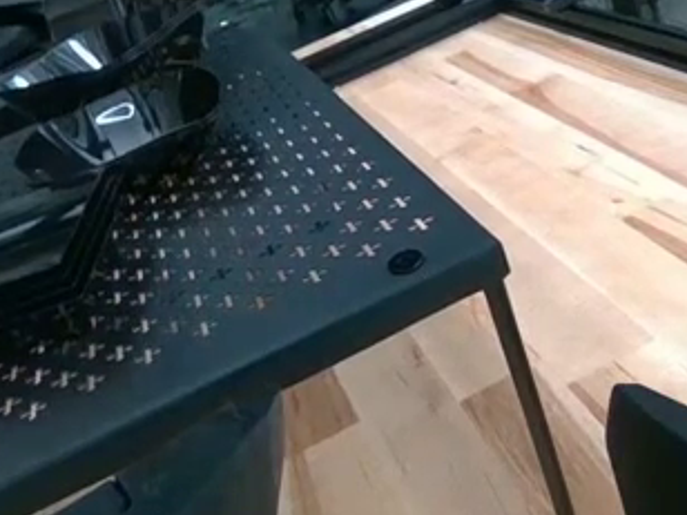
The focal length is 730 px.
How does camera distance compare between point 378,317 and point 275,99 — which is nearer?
point 378,317

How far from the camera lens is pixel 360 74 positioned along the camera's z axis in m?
0.75

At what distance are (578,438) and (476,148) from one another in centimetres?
28.5

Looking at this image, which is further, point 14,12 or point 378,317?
point 14,12

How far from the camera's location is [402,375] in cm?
34.9

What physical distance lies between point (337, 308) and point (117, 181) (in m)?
0.14

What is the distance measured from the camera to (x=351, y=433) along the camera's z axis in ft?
1.08

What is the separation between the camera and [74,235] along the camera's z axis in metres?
0.22

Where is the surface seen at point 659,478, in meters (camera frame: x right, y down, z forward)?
(0.039, 0.027, 0.086)

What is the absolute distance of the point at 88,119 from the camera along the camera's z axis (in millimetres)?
312

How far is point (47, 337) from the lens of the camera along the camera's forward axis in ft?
0.69

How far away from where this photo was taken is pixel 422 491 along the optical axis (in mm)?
288

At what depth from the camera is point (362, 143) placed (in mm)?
246

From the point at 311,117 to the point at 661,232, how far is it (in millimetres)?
205

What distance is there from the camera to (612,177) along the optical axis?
0.43m

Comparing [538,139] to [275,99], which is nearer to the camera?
[275,99]

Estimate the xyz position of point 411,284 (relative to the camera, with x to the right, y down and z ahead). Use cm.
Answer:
(1.7, 0.7, 17.6)

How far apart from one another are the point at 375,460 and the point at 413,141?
0.32 meters

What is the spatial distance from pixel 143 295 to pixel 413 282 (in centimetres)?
8.4

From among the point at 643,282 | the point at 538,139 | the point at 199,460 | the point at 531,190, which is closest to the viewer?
the point at 199,460

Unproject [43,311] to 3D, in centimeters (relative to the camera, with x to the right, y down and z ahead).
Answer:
(-8.7, 1.6, 21.5)

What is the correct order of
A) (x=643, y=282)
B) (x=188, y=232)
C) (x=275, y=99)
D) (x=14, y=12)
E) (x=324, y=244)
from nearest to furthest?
(x=324, y=244), (x=188, y=232), (x=275, y=99), (x=643, y=282), (x=14, y=12)

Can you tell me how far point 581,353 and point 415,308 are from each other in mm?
172
